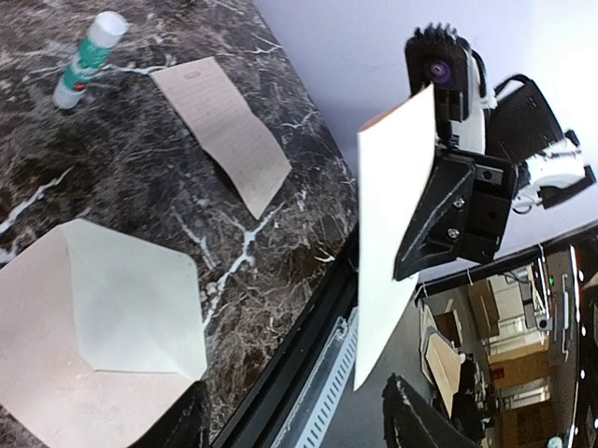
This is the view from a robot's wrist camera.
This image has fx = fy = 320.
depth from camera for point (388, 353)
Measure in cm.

It's roughly 53.4 centimetres from the lens.

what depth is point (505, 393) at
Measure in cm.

I'd estimate 371.1 centimetres.

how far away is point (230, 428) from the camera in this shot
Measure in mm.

Its depth is about 234 millimetres.

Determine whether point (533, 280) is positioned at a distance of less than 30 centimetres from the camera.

no

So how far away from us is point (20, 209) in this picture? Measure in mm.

About 160 millimetres.

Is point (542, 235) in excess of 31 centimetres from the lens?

yes

